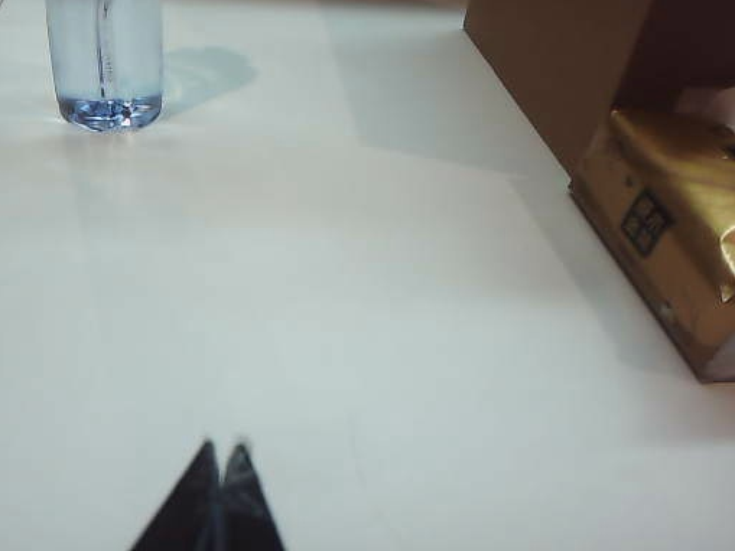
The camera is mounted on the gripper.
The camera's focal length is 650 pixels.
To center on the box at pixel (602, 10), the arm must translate right.
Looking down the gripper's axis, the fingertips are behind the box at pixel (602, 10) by 0.307 meters.
